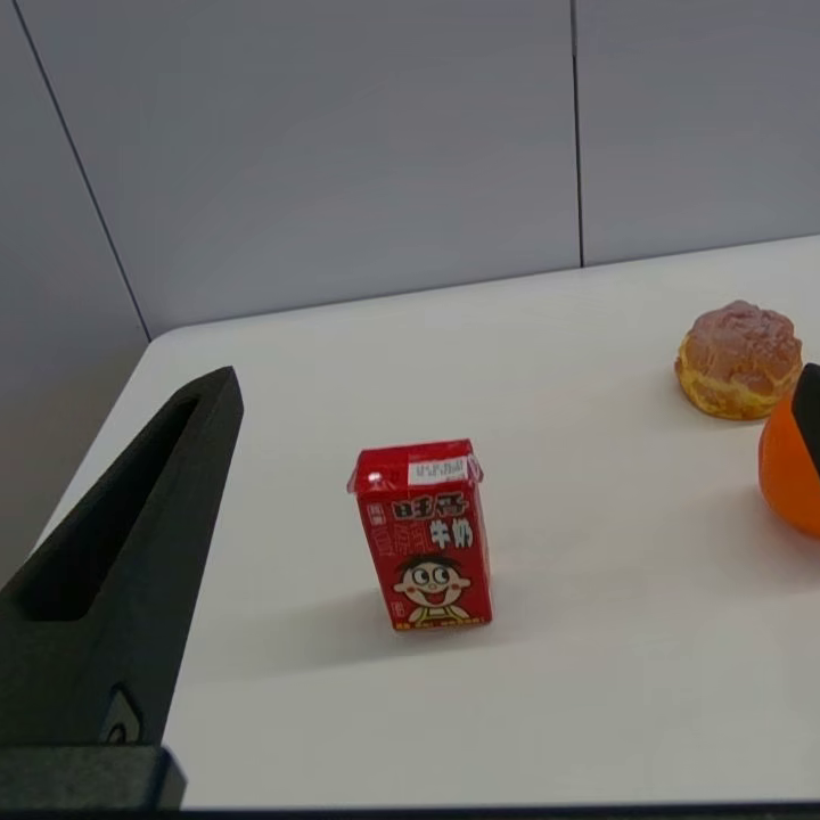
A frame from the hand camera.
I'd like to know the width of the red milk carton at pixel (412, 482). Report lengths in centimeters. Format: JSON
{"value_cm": 5.0}

